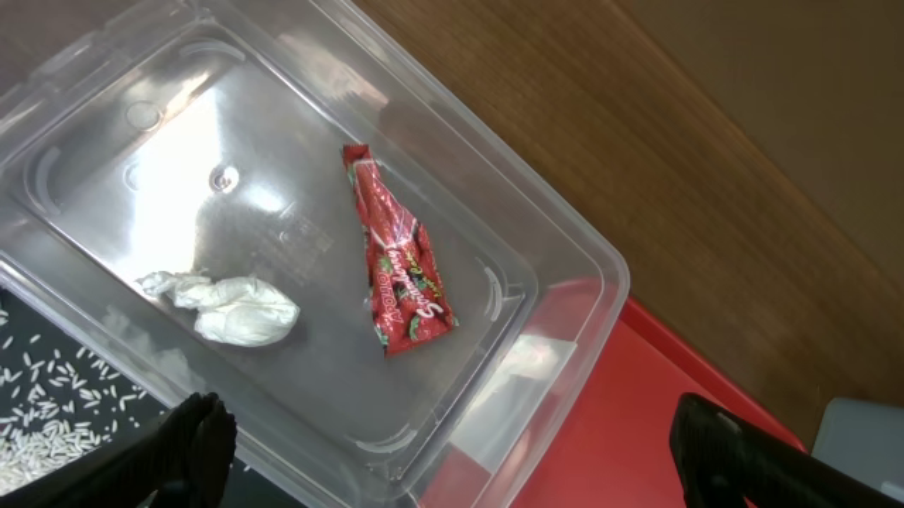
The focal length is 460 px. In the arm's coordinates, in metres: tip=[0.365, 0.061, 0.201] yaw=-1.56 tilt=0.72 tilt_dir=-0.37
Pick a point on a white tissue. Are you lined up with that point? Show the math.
White tissue: at (246, 312)
Going straight down, the gripper lands at: (347, 372)
Offset right in the image ≈ -0.060 m
Offset up in the image ≈ 0.033 m
Image right, in the arm's axes = (cos(yaw), sin(yaw)) = (cos(-1.56), sin(-1.56)) = (0.011, -1.000)
Image up, in the arm's axes = (-sin(yaw), cos(yaw)) = (1.000, 0.011)
Move = offset right × image right + offset up × image up = -0.060 × (0.011, -1.000) + 0.033 × (1.000, 0.011) = (0.032, 0.060) m
New position = tip + move = (0.365, 0.061) + (0.032, 0.060) = (0.397, 0.121) m
Length of the move = √(0.032² + 0.060²) = 0.068 m
Lined up (within 0.02 m)? 0.068 ≥ 0.02, so no
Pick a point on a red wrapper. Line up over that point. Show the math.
Red wrapper: at (410, 305)
Going straight down, the gripper lands at: (347, 372)
Offset right in the image ≈ 0.036 m
Offset up in the image ≈ 0.043 m
Image right, in the arm's axes = (cos(yaw), sin(yaw)) = (cos(-1.56), sin(-1.56)) = (0.011, -1.000)
Image up, in the arm's axes = (-sin(yaw), cos(yaw)) = (1.000, 0.011)
Move = offset right × image right + offset up × image up = 0.036 × (0.011, -1.000) + 0.043 × (1.000, 0.011) = (0.043, -0.036) m
New position = tip + move = (0.365, 0.061) + (0.043, -0.036) = (0.408, 0.025) m
Length of the move = √(0.043² + (-0.036)²) = 0.056 m
Lined up to begin with (within 0.02 m)? 0.056 ≥ 0.02, so no
